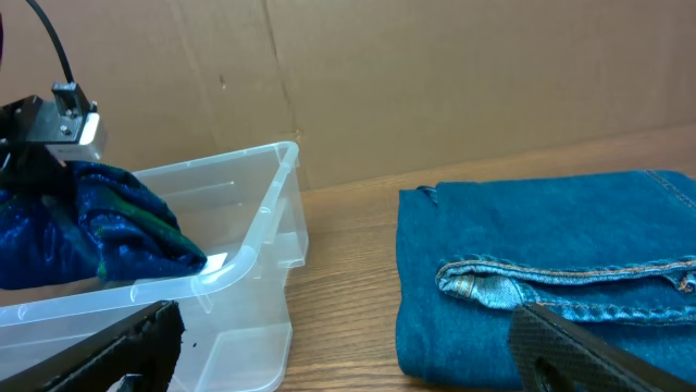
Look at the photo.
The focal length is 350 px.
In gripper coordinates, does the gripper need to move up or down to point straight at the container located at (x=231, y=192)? Down.
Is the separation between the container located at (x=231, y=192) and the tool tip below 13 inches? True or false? False.
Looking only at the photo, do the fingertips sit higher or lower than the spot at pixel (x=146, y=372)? Higher.
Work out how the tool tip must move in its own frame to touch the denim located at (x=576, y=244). Right by 8.0 inches, then down by 3.8 inches, then forward by 7.6 inches.
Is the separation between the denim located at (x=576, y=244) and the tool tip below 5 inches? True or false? False.
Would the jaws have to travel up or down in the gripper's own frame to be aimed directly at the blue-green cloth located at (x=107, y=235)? Down.
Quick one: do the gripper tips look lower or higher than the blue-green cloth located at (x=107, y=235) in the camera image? Lower.
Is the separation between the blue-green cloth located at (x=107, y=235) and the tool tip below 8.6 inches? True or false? False.
